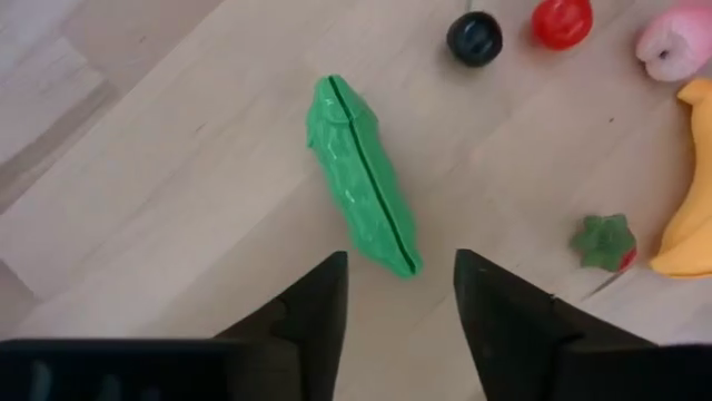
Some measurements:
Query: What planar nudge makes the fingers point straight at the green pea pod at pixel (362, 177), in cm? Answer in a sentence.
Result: Move the gripper 0.9 cm to the left and 1.4 cm up.
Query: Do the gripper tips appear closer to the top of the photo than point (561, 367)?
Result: Yes.
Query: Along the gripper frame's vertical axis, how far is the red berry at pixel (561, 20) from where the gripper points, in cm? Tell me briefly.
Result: You'd move 7.8 cm up.
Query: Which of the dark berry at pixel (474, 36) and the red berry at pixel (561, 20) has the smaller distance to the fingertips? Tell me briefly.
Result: It's the dark berry.
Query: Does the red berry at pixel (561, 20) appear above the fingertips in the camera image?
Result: Yes.
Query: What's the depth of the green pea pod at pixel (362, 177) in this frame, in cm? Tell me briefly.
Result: 15.3 cm or so.
